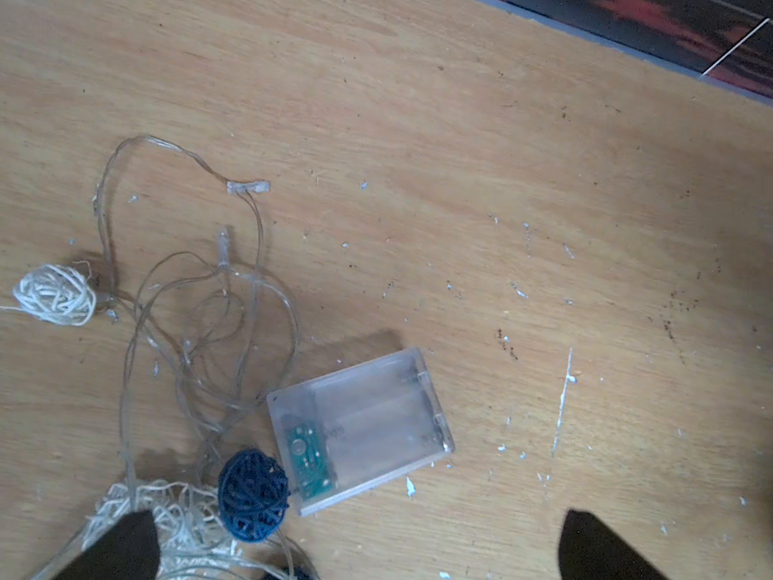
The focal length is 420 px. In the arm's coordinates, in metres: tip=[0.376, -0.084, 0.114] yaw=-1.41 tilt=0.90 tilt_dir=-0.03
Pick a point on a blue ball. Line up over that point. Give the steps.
Blue ball: at (251, 492)
Where the gripper would land: (293, 510)
Offset right in the image: about -0.020 m
Offset up in the image: about 0.007 m
Image right, in the arm's axes = (cos(yaw), sin(yaw)) = (cos(-1.41), sin(-1.41)) = (0.160, -0.987)
Image up, in the arm's axes = (-sin(yaw), cos(yaw)) = (0.987, 0.160)
Move = offset right * image right + offset up * image up = -0.020 * (0.160, -0.987) + 0.007 * (0.987, 0.160) = (0.004, 0.021) m
New position = tip + move = (0.376, -0.084) + (0.004, 0.021) = (0.380, -0.063) m
Distance to move = sqrt(0.004^2 + 0.021^2) = 0.021 m
Lined up to begin with (within 0.02 m)? 0.021 >= 0.02, so no
